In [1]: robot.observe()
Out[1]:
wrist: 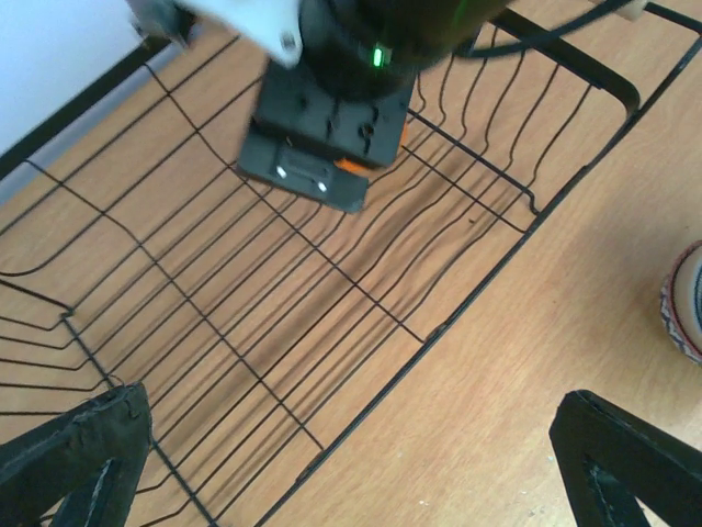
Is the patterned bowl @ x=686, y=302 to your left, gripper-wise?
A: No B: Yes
A
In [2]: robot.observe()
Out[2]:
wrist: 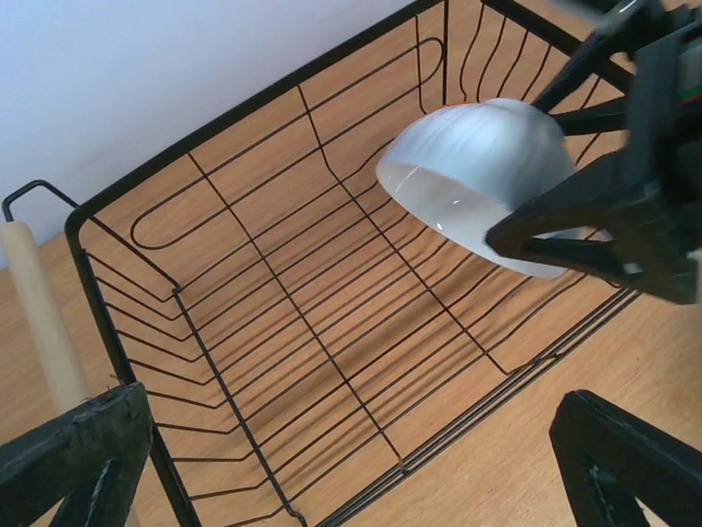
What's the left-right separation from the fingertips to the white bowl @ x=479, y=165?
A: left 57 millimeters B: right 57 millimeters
B
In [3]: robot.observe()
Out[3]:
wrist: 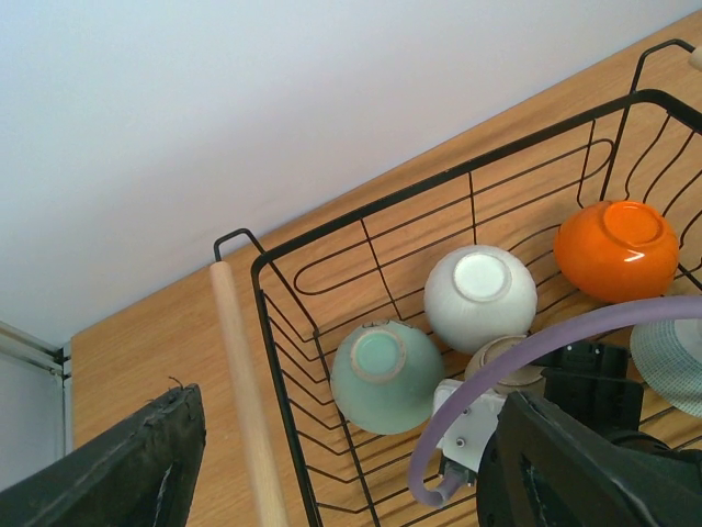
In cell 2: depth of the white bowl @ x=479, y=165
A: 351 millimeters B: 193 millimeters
B
